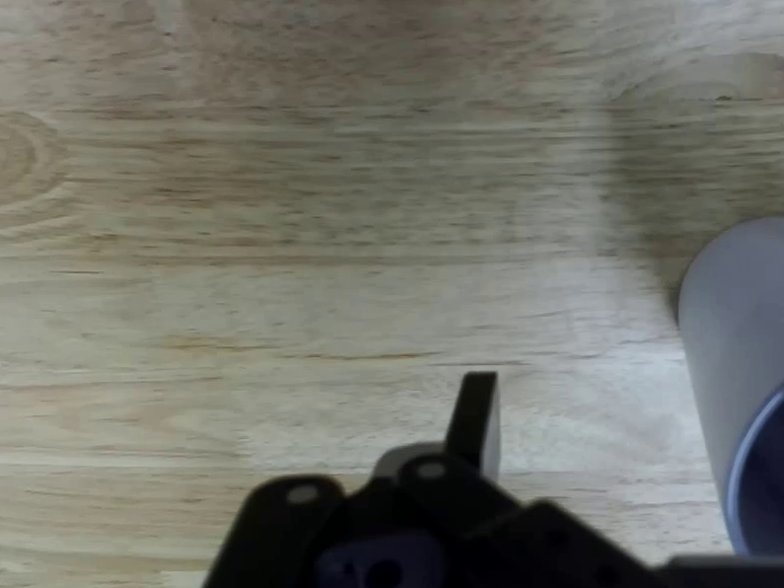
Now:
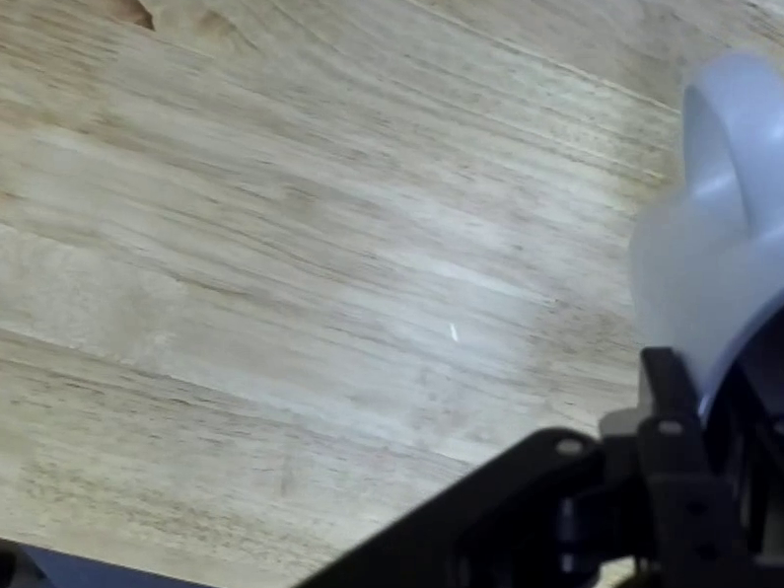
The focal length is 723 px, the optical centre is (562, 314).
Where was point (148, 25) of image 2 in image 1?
out of view
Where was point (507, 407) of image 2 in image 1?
out of view
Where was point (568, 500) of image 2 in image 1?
on the gripper
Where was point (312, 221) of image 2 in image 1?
out of view
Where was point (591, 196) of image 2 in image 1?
out of view
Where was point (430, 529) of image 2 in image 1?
on the gripper
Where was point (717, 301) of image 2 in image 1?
moved
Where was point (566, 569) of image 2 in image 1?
on the gripper
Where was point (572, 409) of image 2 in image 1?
out of view
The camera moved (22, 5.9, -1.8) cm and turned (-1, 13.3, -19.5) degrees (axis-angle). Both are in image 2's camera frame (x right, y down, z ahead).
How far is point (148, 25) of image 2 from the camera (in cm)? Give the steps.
Match in image 1: out of view, so can't triangulate
Estimated depth ≈ 29.0 cm
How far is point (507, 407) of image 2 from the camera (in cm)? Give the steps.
Match in image 1: out of view, so can't triangulate
Estimated depth ≈ 37.1 cm
